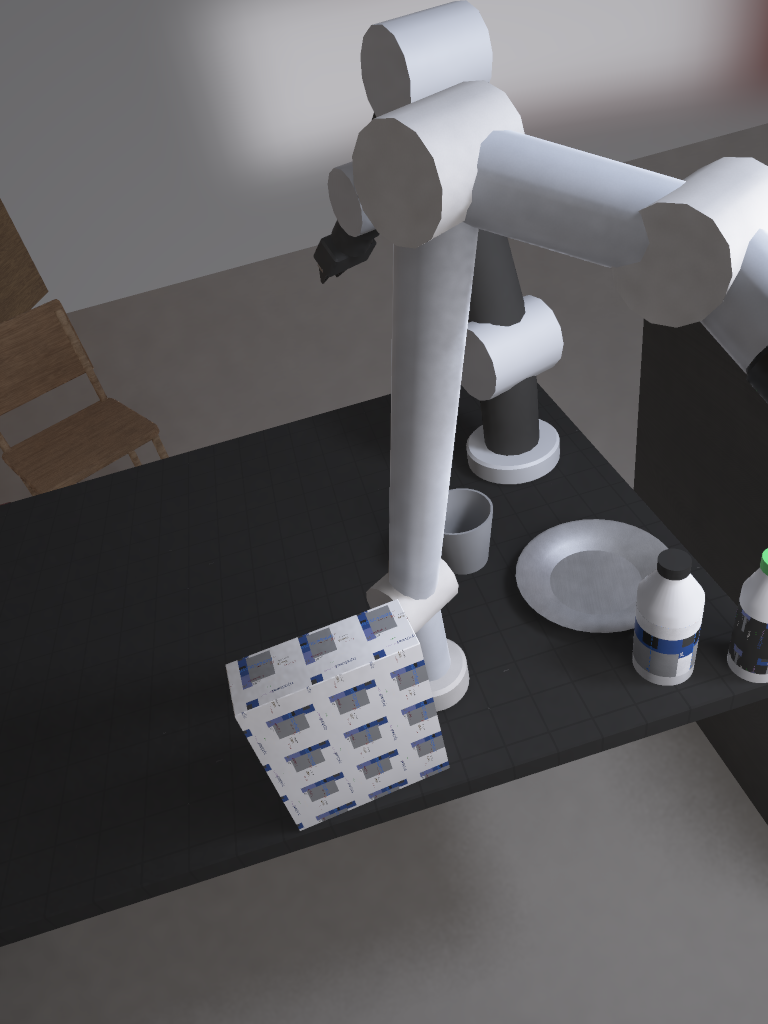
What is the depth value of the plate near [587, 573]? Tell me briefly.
Roughly 85.5 centimetres from the viewpoint.
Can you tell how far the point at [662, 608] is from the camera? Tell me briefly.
Estimated at 65.5 centimetres.
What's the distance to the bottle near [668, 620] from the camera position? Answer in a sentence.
The camera is 65.6 centimetres from the bottle near [668, 620].
